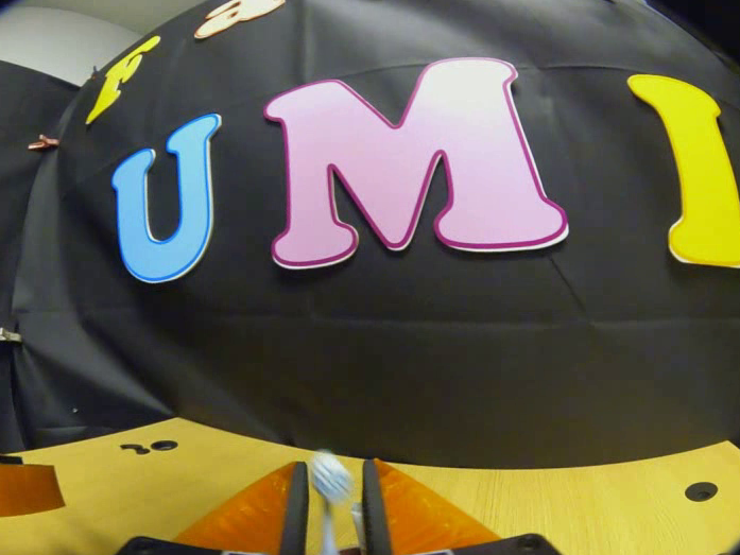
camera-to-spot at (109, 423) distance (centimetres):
58.6
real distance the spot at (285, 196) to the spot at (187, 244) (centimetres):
20.2
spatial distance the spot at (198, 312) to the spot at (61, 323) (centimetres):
48.0
